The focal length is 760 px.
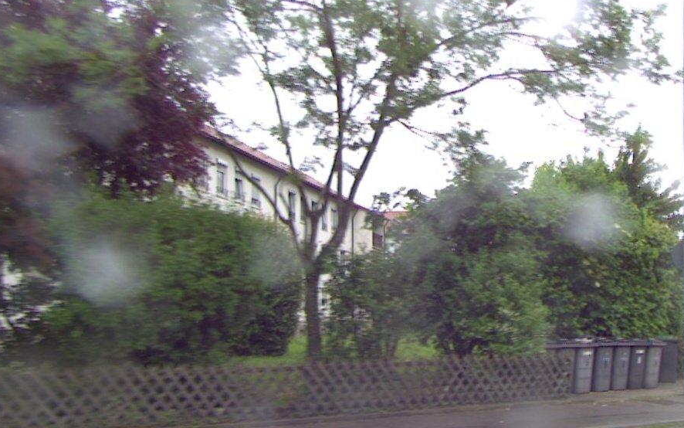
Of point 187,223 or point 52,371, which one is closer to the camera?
point 52,371

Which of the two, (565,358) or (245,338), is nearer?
(565,358)

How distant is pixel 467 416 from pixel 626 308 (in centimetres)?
730

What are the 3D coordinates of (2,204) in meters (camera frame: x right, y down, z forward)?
(-4.43, -0.10, 10.49)

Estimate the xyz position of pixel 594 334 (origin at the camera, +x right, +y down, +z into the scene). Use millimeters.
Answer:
(5101, 2318, 14861)

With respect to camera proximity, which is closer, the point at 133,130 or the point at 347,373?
the point at 347,373

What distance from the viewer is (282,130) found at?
42.3 ft

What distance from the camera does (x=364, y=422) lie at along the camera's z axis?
10600 millimetres

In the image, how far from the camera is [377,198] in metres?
15.7

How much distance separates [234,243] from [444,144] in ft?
14.7

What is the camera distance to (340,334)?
12969 millimetres

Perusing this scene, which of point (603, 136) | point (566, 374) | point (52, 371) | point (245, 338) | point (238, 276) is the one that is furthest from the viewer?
point (245, 338)

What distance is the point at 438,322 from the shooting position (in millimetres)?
12604

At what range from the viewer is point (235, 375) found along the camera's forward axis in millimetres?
10497

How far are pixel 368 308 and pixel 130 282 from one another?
3724mm

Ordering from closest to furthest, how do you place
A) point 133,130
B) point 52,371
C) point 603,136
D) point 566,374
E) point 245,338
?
point 52,371 → point 603,136 → point 566,374 → point 133,130 → point 245,338

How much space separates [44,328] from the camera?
11.5 m

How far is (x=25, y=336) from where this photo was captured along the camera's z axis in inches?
441

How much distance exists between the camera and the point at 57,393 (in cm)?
952

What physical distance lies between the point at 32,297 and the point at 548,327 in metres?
9.28

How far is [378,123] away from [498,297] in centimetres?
370

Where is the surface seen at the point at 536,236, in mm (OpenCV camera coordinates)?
(3868, 411, 14812)

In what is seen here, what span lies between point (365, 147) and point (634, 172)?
24295mm
